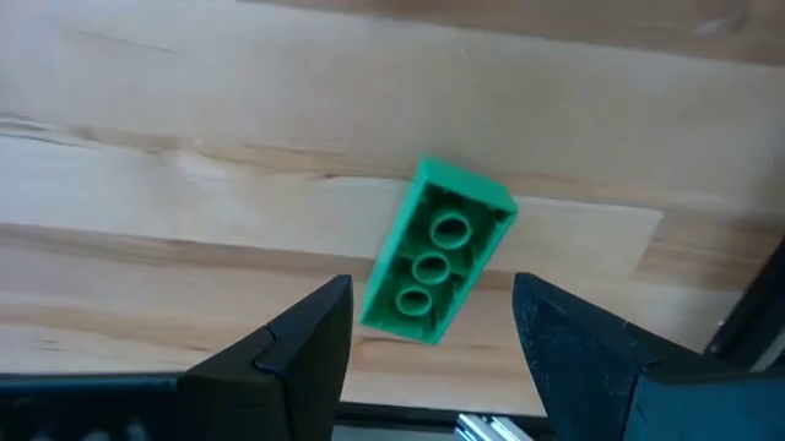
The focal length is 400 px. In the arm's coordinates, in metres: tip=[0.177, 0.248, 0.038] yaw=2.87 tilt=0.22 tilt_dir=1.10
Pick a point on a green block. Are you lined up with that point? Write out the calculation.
Green block: at (459, 210)
Spot straight below the gripper: (436, 231)
Gap right in the picture: about 0.008 m
Gap up in the picture: about 0.006 m
Picture right, in the arm's axes = (cos(yaw), sin(yaw)) = (cos(2.87), sin(2.87)) = (-0.963, 0.268)
Picture up, in the arm's axes = (-sin(yaw), cos(yaw)) = (-0.268, -0.963)
Move = gap right * picture right + gap up * picture up = 0.008 * (-0.963, 0.268) + 0.006 * (-0.268, -0.963) = (-0.009, -0.004) m
Target = tip + move = (0.177, 0.248) + (-0.009, -0.004) = (0.168, 0.244) m
Length of the move = sqrt((-0.009)^2 + (-0.004)^2) = 0.010 m
Lined up (within 0.02 m)? 0.010 < 0.02, so yes
